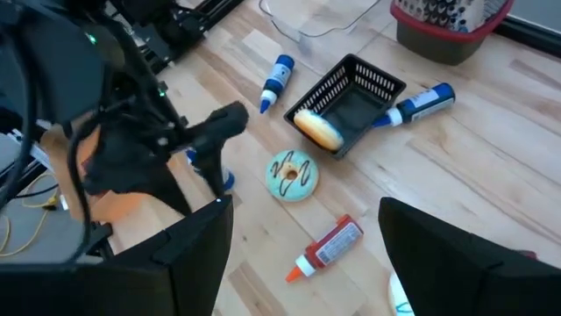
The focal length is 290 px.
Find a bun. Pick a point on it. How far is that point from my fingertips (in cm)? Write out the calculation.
Where the fingertips would meet: pixel (308, 208), depth ≈ 10.9 cm
Bun: pixel (317, 128), depth ≈ 39.5 cm
Forward = object depth - fingertip depth = 39.5 - 10.9 = 28.6 cm
Right of the fingertips ≈ 4.0 cm
Down from the fingertips ≈ -6.2 cm
Distance = √(forward² + right² + down²) = √(28.6² + 4.0² + (-6.2)²) = 29.5 cm
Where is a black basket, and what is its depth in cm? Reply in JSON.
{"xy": [355, 91], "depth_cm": 49.0}
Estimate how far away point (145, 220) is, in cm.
50.5
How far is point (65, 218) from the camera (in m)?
1.648
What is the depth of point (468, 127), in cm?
41.2
